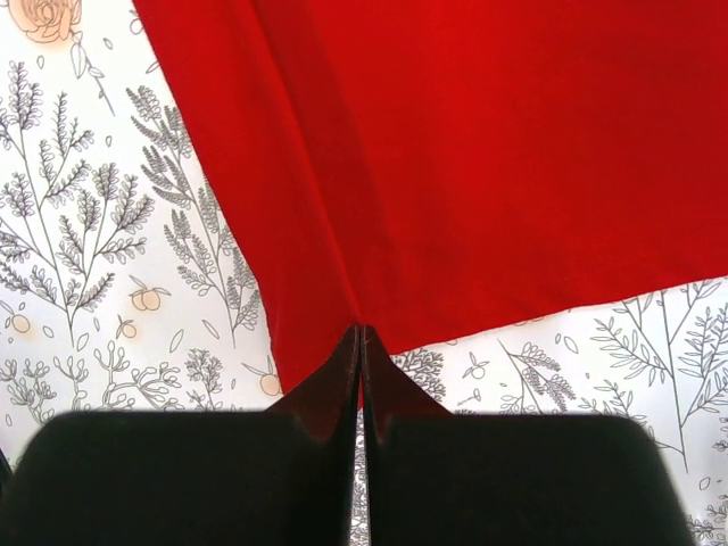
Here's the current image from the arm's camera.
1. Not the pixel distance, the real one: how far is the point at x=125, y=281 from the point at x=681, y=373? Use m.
0.241
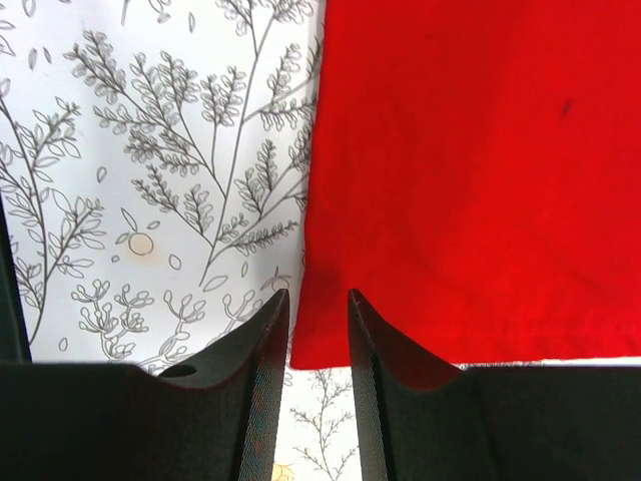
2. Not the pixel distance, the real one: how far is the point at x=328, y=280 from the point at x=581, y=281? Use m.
0.113
